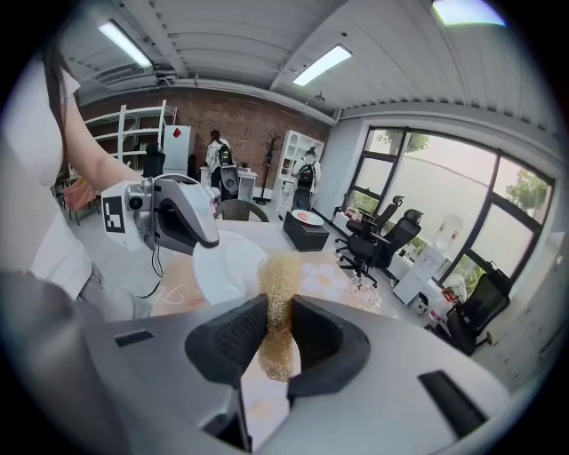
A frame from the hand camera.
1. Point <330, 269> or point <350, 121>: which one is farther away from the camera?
point <350, 121>
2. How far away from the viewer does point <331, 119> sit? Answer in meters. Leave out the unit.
2.7
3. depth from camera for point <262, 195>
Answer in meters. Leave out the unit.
3.6
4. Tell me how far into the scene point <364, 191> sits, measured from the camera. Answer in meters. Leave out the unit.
2.6
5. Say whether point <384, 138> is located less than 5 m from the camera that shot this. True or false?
True
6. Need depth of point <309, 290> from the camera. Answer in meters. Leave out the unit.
0.4
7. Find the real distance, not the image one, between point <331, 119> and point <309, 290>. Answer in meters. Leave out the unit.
3.9
